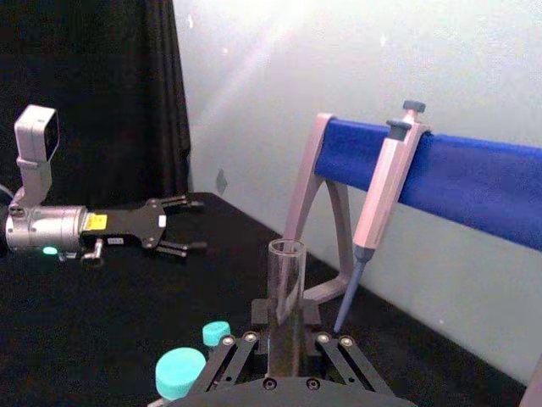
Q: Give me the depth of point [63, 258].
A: Its depth is about 43.5 cm.
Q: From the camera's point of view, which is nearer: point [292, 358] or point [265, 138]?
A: It's point [292, 358].
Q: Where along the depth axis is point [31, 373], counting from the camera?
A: That's 35.6 cm.
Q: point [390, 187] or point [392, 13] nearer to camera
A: It's point [390, 187].
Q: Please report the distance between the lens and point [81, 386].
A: The camera is 34.4 cm from point [81, 386].
